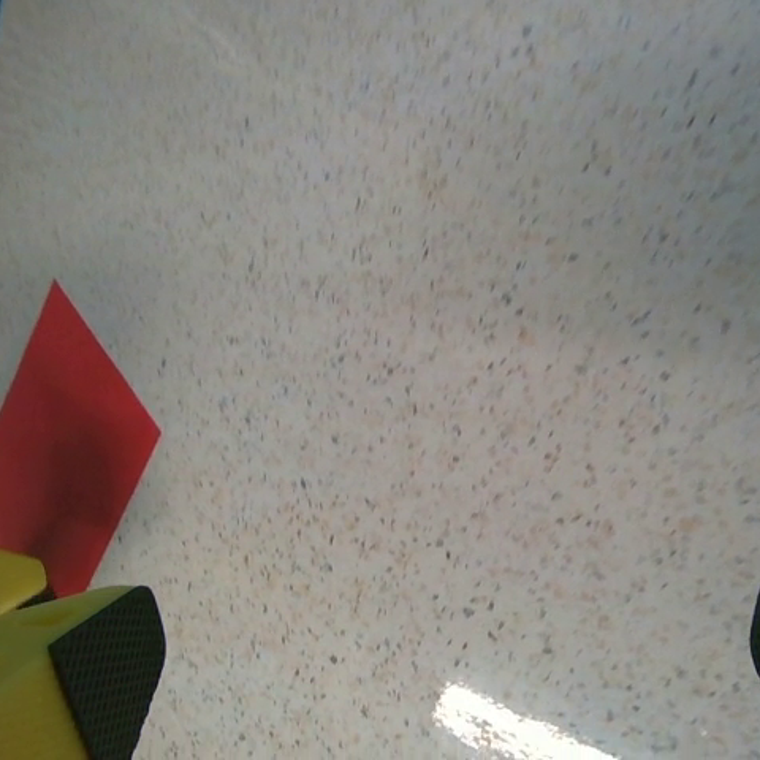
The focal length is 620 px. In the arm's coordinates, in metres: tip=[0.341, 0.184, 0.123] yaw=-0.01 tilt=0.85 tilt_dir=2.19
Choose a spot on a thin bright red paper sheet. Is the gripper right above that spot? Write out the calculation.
Thin bright red paper sheet: pixel (75, 436)
Where the gripper would land: (668, 560)
Error right in the picture ≈ -0.375 m
Error up in the picture ≈ 0.065 m
Picture right, in the arm's axes = (cos(yaw), sin(yaw)) = (cos(-0.01), sin(-0.01)) = (1.000, -0.010)
Picture up, in the arm's axes = (-sin(yaw), cos(yaw)) = (0.010, 1.000)
Move = error right * picture right + error up * picture up = -0.375 * (1.000, -0.010) + 0.065 * (0.010, 1.000) = (-0.374, 0.069) m
New position = tip + move = (0.341, 0.184) + (-0.374, 0.069) = (-0.033, 0.253) m
Length of the move = sqrt((-0.374)^2 + 0.069^2) = 0.380 m
Lined up (within 0.02 m)? 0.380 >= 0.02, so no
